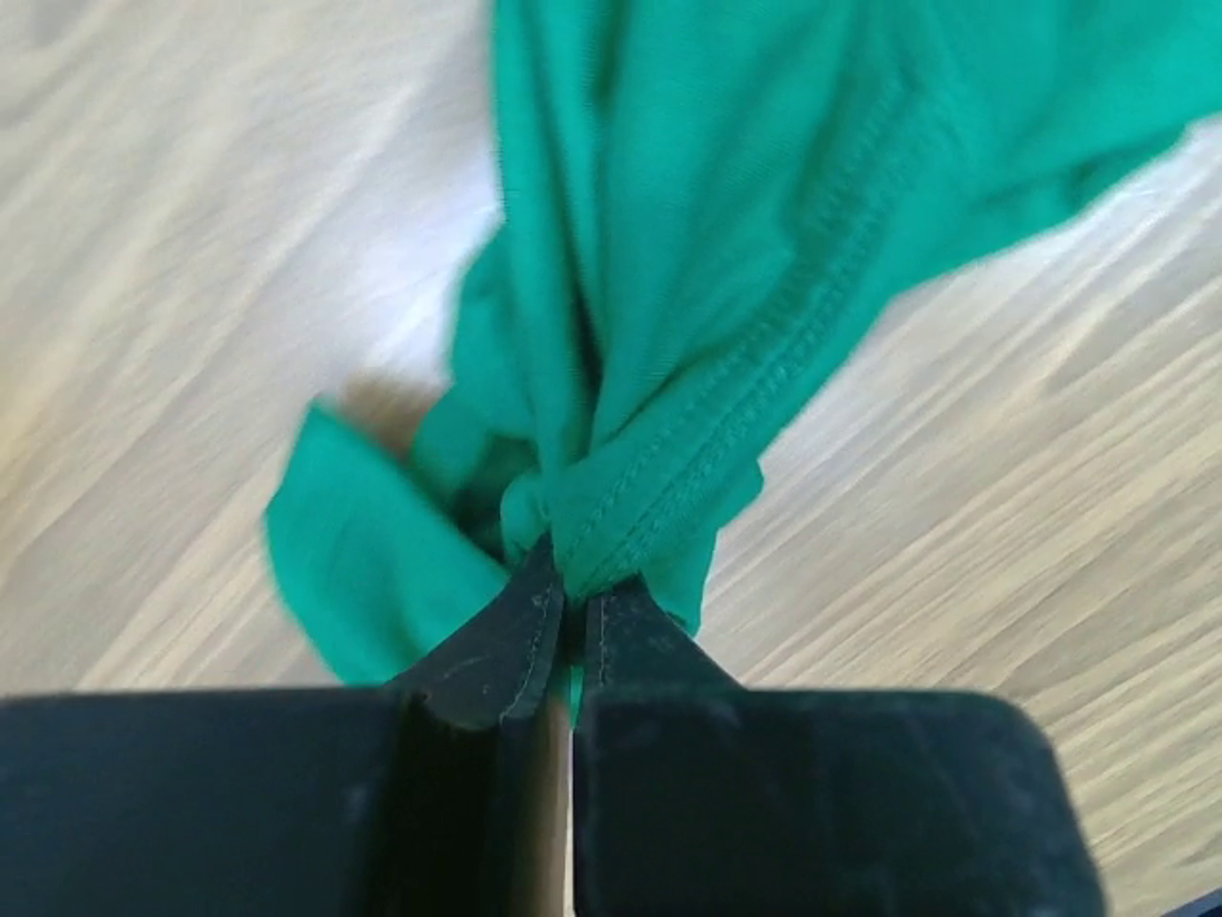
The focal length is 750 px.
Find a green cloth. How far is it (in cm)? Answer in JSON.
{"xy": [732, 172], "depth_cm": 15.7}
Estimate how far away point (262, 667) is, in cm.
22.0
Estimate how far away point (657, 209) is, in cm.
15.7
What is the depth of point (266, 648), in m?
0.217
